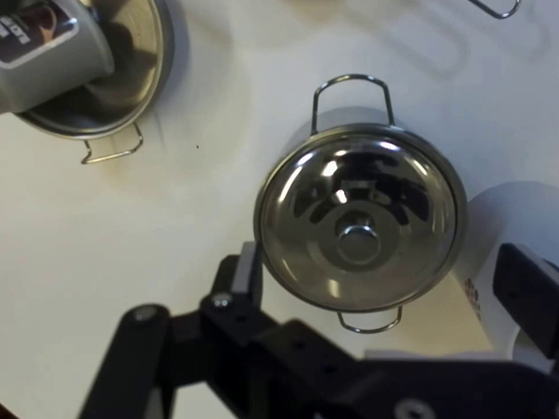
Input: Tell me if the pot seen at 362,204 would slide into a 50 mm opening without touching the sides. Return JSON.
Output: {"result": false}
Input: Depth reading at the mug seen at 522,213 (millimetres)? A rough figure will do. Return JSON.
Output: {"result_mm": 222}
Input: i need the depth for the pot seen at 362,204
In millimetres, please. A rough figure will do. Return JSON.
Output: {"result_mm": 179}
